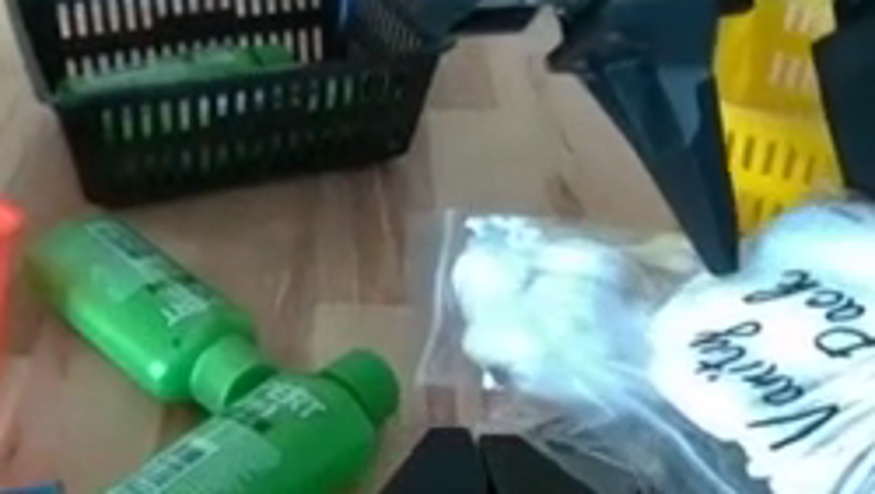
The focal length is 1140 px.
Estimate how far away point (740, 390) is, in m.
0.28
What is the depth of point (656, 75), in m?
0.30
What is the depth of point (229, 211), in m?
0.43
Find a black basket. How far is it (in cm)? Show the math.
Position in the image: (166, 141)
Edge pixels: (44, 98), (440, 54)
Span in pixels = √((440 - 44)² + (98 - 54)²) = 398 px
Actual span ≈ 14.8 cm
Depth = focal length · actual span / span in pixels = 1140 · 14.8 / 398 = 42.4 cm
